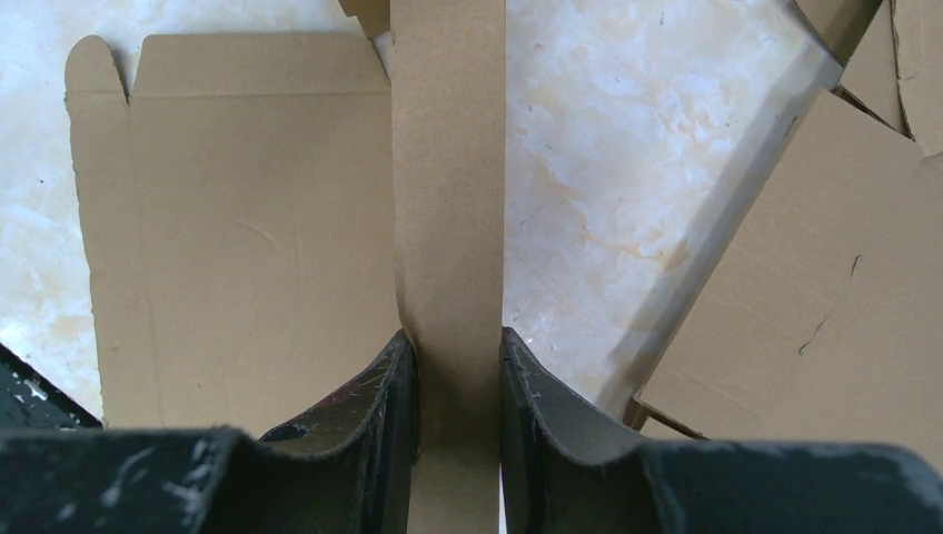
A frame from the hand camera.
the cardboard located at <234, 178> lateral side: left
